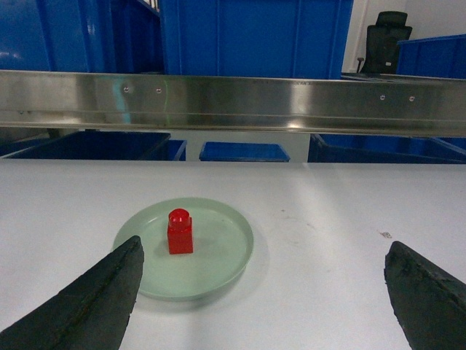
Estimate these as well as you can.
Is the pale green round plate positioned to the left or right of the gripper in this frame? -> left
does the tool need to go right to center on the red block -> No
Compute the depth of the pale green round plate in camera coordinates. [m] Number only. -> 0.417
What distance along the pointing axis separates the jaws from the red block? [m] Number only. -> 0.208
